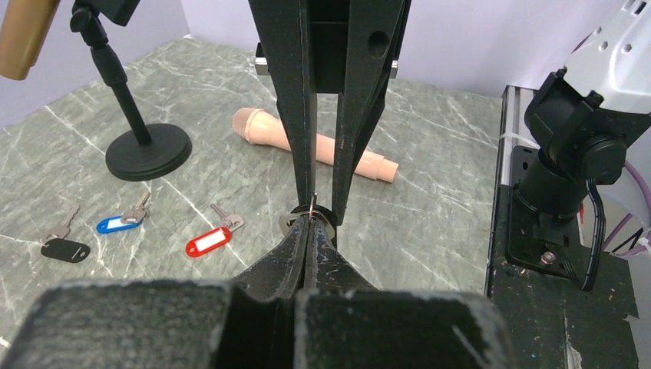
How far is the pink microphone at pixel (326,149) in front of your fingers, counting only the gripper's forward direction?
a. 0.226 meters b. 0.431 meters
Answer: a
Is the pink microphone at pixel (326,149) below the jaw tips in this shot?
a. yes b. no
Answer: b
